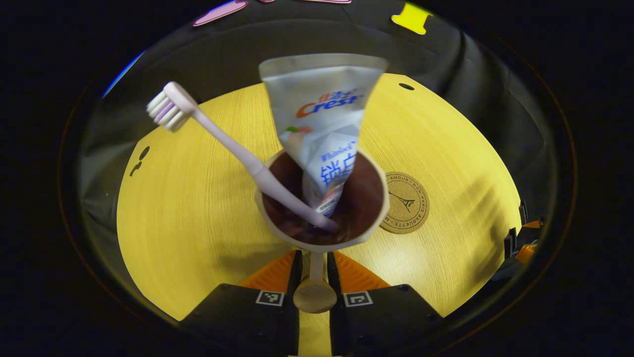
Compute the depth of the surface at (425, 83) in camera coordinates. (in cm)

46

which one is more distant the surface at (223, 77) or the surface at (221, 261)

surface at (223, 77)

Work out how far the surface at (367, 254) is from the camera's viewpoint. (in cm)

16

distance the surface at (382, 177) and the surface at (223, 77)
(in cm)

46

Which is the closer of the two, the surface at (241, 116) or the surface at (290, 260)?

surface at (290, 260)

Please give distance of the surface at (221, 261) from the surface at (425, 83). (in cm)

94

